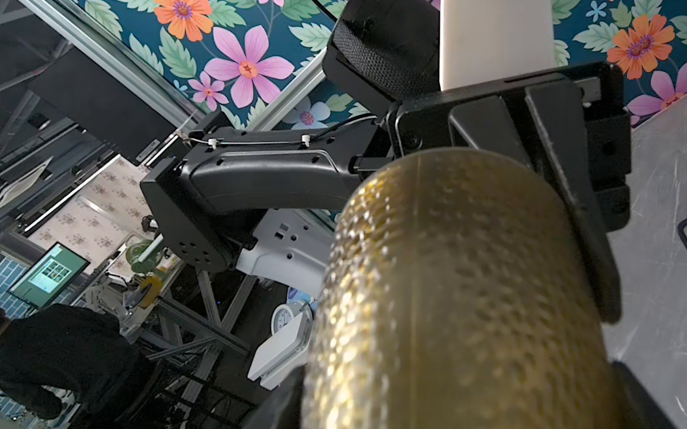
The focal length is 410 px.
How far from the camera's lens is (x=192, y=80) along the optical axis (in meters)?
0.757

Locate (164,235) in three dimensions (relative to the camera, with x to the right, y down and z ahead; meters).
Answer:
(-0.157, 0.014, 0.446)

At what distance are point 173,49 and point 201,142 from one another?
406 mm

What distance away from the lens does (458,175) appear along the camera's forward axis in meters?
0.092

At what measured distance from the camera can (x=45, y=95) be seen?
0.886 m

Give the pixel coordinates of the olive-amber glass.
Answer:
(462, 303)

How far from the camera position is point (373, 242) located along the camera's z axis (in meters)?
0.087

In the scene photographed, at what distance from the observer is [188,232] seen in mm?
428

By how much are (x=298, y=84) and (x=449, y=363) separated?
2.162ft

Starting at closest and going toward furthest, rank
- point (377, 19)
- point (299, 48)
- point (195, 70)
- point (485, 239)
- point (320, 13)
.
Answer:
1. point (485, 239)
2. point (377, 19)
3. point (320, 13)
4. point (299, 48)
5. point (195, 70)

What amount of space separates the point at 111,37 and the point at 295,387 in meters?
0.801

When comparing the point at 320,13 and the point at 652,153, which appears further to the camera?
the point at 320,13

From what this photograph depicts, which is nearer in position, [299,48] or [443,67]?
[443,67]

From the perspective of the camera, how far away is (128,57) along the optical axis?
745 millimetres

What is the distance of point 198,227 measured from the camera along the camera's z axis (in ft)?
1.376

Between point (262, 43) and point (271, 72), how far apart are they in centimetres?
4.5

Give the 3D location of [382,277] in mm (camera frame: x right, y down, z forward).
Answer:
(8, 11, 80)

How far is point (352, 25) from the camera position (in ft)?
0.720
